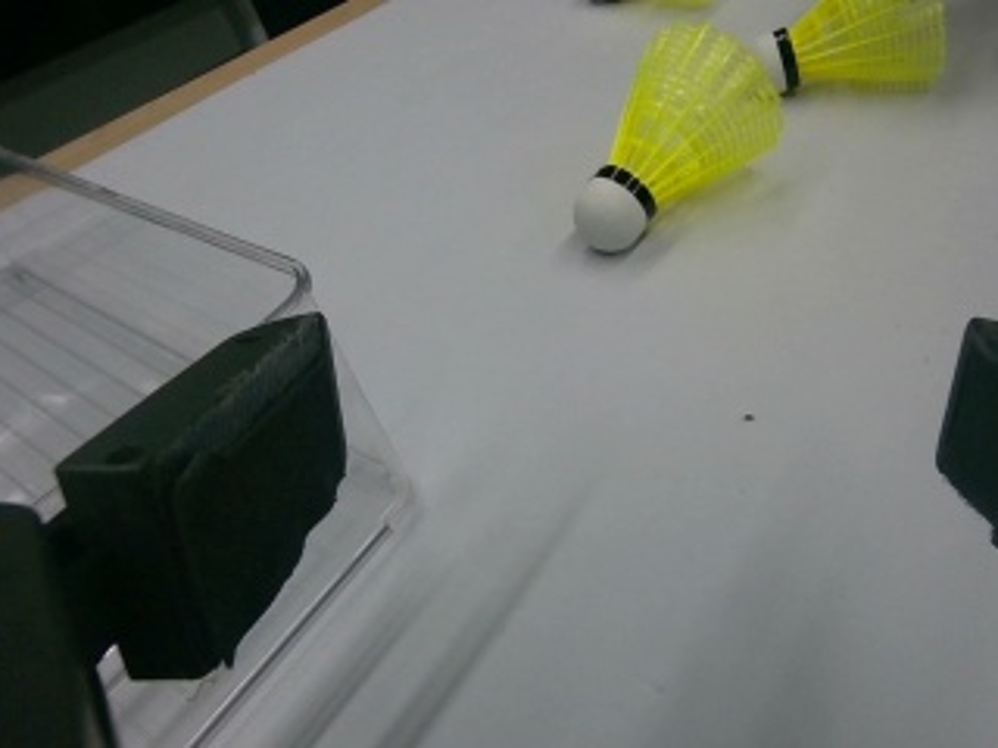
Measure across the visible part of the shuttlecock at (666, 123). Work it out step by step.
True span ≈ 7.5 cm
Edge pixels: (590, 177), (756, 62)
Apparent span = √((756 - 590)² + (177 - 62)²) = 202 px
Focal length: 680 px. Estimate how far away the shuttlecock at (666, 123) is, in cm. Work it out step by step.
Depth = focal length · true span / apparent span = 680 · 7.5 / 202 = 25.2 cm
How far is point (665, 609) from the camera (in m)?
0.158
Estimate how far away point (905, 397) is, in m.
0.191
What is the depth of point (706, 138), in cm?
24.3
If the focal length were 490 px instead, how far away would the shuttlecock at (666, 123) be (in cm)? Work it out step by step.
Depth = focal length · true span / apparent span = 490 · 7.5 / 202 = 18.2 cm
